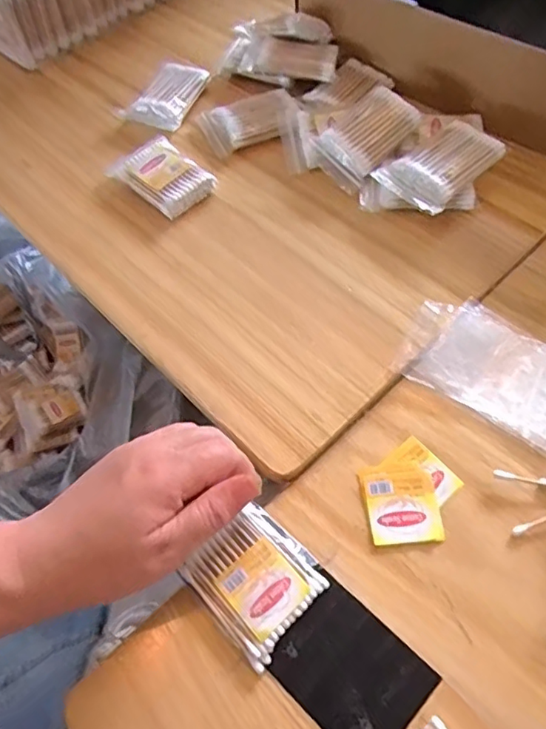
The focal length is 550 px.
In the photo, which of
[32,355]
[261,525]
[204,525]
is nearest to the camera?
[204,525]

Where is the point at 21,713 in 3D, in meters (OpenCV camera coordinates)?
(-0.219, 0.304, 0.482)

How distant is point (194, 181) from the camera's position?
47.4cm

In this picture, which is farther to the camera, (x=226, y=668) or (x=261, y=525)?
(x=261, y=525)

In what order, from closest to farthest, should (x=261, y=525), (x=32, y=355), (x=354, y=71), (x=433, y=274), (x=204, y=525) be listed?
(x=204, y=525) < (x=261, y=525) < (x=433, y=274) < (x=354, y=71) < (x=32, y=355)

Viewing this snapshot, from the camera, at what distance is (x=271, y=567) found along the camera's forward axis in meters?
0.317

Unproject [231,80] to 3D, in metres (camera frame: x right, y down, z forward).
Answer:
(-0.044, -0.298, 0.580)

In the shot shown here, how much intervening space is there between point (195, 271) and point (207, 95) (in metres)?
0.242

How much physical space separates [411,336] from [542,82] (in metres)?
0.257

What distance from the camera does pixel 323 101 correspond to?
0.518 m

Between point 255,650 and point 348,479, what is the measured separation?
11.2cm

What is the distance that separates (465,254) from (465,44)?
0.196 meters

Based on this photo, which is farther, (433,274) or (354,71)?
(354,71)

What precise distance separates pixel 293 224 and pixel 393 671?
12.98 inches

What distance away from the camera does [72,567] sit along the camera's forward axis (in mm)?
264

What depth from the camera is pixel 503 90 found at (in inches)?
18.94

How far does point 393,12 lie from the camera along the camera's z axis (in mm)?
499

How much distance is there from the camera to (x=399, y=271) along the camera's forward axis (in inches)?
16.79

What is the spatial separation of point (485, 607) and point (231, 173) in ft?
1.300

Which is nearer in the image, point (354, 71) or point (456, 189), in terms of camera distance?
point (456, 189)

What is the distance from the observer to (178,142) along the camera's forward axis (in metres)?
0.535

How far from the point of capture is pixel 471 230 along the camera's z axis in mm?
446

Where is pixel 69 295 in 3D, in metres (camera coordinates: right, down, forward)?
(-0.334, -0.113, 0.906)
